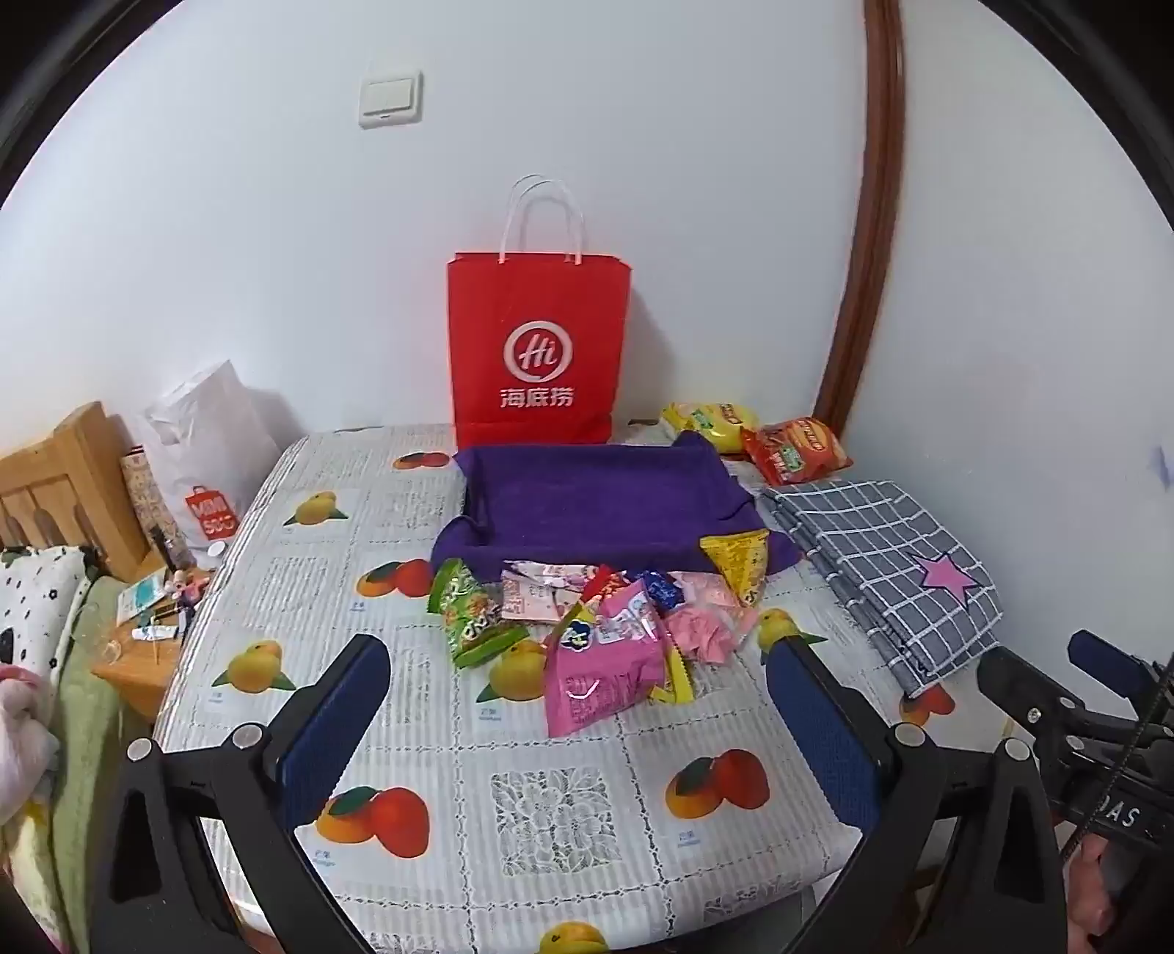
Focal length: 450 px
What's the z-distance of the red paper bag located at 536,323 from the camera? Report lengths in cm.
52.3 cm.
How wide is the large pink packet located at 605,664, for grasping purposes? Report lengths in cm.
9.7 cm.
How much distance lies between the green packet located at 475,627 and the large pink packet located at 605,664, point to point? Report lengths in cm.
11.3 cm.
dist the purple cloth-lined tray located at 617,505 to the red paper bag located at 536,323? Report lengths in cm.
24.7 cm.
